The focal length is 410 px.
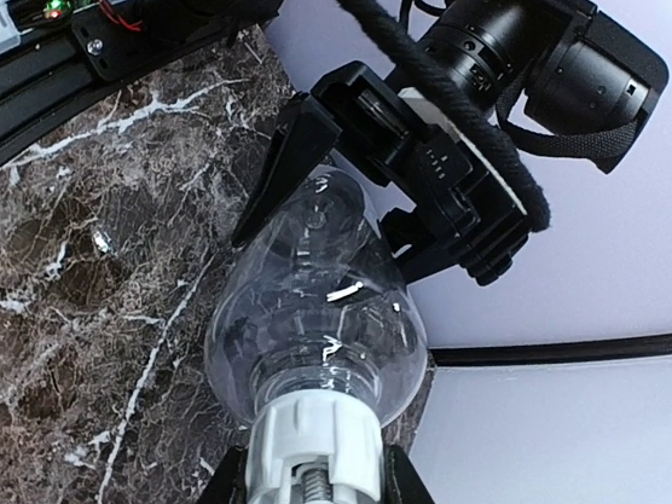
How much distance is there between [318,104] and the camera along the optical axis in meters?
0.169

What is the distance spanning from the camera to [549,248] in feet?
1.945

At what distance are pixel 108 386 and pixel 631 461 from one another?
730 millimetres

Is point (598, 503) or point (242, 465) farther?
point (598, 503)

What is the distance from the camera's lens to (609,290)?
59.5cm

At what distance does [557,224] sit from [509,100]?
0.438 m

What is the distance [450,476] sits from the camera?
2.091ft

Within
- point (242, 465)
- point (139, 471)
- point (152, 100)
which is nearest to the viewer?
point (242, 465)

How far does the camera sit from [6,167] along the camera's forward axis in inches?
8.92

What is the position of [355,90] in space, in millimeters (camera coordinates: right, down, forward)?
(9, -69, 167)

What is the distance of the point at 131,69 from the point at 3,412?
299 mm

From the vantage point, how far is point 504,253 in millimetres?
118

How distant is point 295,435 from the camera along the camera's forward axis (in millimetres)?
81

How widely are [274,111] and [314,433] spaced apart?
461 mm

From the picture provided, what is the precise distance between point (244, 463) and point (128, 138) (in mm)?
320

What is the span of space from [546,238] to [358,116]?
515 millimetres

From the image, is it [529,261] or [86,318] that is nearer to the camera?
[86,318]

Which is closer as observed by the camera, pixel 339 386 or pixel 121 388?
pixel 339 386

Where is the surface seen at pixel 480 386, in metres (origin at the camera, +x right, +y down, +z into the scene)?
(0.291, 0.266, 0.767)

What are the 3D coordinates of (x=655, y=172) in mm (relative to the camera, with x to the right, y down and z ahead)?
(437, -108, 443)

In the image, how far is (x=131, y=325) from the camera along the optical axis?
30.3cm

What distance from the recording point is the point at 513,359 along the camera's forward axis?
0.755 meters

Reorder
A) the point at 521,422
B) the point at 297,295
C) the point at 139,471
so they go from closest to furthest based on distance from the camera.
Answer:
1. the point at 297,295
2. the point at 139,471
3. the point at 521,422
